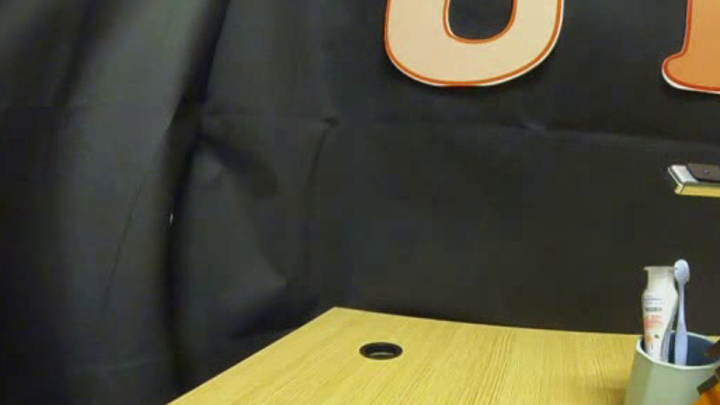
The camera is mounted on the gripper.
The distance from the camera to the cup near (x=660, y=387) is 251 mm.
The z-distance from the camera to point (x=465, y=321) is 671 mm.
Between point (x=438, y=53) and point (x=322, y=358), the lens is nearest to point (x=322, y=358).
The depth at point (x=316, y=4) is 764 mm.
